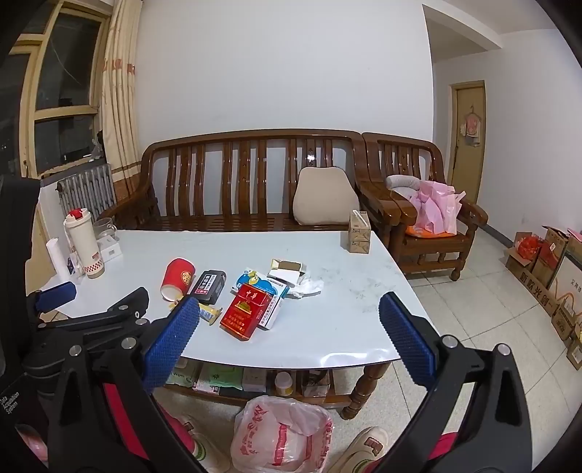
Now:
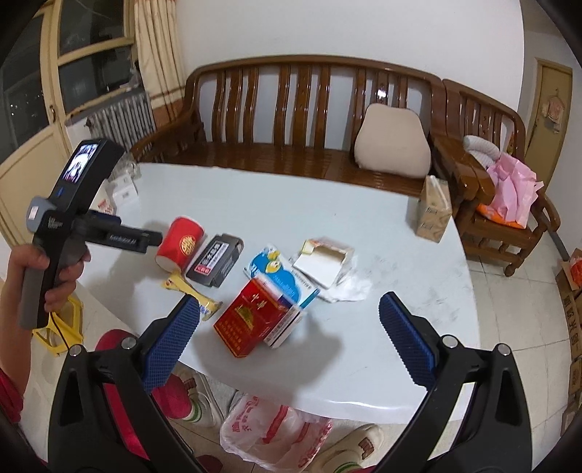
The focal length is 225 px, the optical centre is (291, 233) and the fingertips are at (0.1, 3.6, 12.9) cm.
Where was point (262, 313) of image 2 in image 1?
[255, 300]
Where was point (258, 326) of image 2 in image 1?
[254, 310]
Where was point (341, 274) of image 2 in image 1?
[300, 279]
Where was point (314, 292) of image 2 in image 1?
[286, 287]
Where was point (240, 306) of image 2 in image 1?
[238, 302]
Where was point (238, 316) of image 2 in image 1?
[238, 309]
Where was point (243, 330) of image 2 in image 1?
[244, 317]
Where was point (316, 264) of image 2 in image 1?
[283, 272]
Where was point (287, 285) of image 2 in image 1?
[266, 288]
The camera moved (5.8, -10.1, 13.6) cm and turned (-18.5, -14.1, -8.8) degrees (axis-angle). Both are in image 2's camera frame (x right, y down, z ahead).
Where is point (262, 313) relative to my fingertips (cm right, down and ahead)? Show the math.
Match in image 1: (255, 300)
Lens distortion: small
With the camera's turn undone = (255, 300) rotated by (18.5, 14.1, 8.8) degrees = (307, 223)
Parallax in y = 223 - 313 = -90 px
Pixels from centre = 223 - 233 = -10 px
Depth = (focal length · move down - pixels from centre · move ahead) / parallax = (225 · (-10.1) - (-10) · 13.6) / (-90) = (-2272.5 - (-136)) / (-90) = -2136.5 / (-90) = 23.7 cm
Right of the camera ≈ -3.2 cm
Down from the camera ≈ 8.9 cm
From the fingertips = (right, down, depth) - fingertips = (-3.2, 8.9, 23.7) - (0.1, 3.6, 12.9) = (-3.3, 5.3, 10.8) cm
Is that point where the fingertips would close? no
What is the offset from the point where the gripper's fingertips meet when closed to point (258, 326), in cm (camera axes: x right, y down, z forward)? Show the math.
Match in image 1: (254, 310)
Lens distortion: small
With the camera's turn undone = (254, 310) rotated by (18.5, 14.1, 8.8) degrees = (305, 232)
Parallax in y = 232 - 326 = -94 px
Pixels from centre = 232 - 233 = -1 px
Depth = (focal length · move down - pixels from centre · move ahead) / parallax = (225 · (-10.1) - (-1) · 13.6) / (-94) = (-2272.5 - (-13.6)) / (-94) = -2258.9 / (-94) = 24.0 cm
Right of the camera ≈ -3.8 cm
Down from the camera ≈ 10.6 cm
From the fingertips = (right, down, depth) - fingertips = (-3.8, 10.6, 24.0) - (0.1, 3.6, 12.9) = (-3.9, 7.0, 11.1) cm
Is that point where the fingertips would close? no
